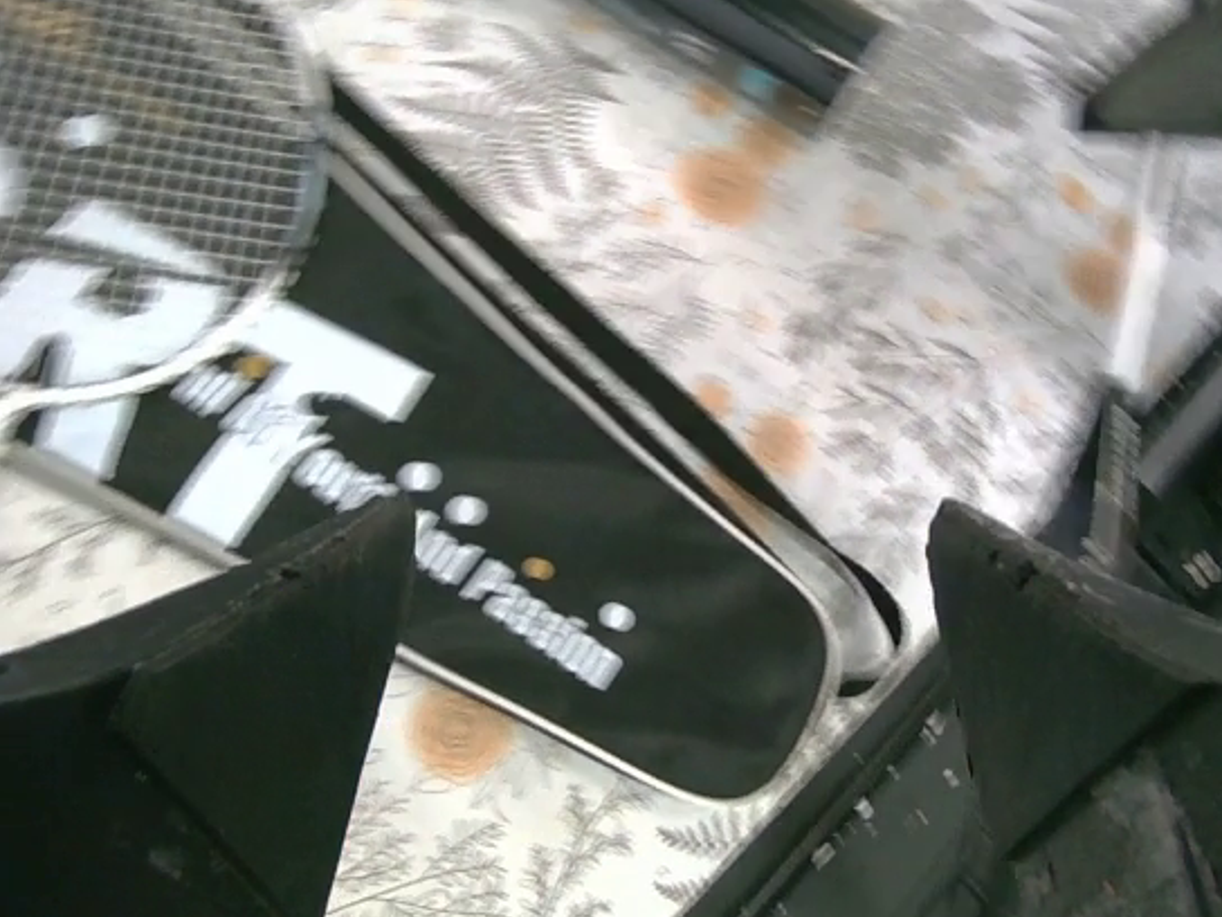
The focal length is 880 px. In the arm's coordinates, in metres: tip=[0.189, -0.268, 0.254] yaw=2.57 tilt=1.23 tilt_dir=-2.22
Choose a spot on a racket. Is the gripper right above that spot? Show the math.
Racket: pixel (142, 100)
Where the gripper would land: (558, 636)
Offset right in the image: about -0.205 m
Offset up in the image: about 0.233 m
Image right, in the arm's axes = (cos(yaw), sin(yaw)) = (cos(2.57), sin(2.57)) = (-0.841, 0.541)
Image up, in the arm's axes = (-sin(yaw), cos(yaw)) = (-0.541, -0.841)
Move = offset right * image right + offset up * image up = -0.205 * (-0.841, 0.541) + 0.233 * (-0.541, -0.841) = (0.046, -0.307) m
New position = tip + move = (0.189, -0.268) + (0.046, -0.307) = (0.235, -0.575) m
Length of the move = sqrt(0.046^2 + (-0.307)^2) = 0.310 m
Lined up (within 0.02 m)? 0.310 >= 0.02, so no
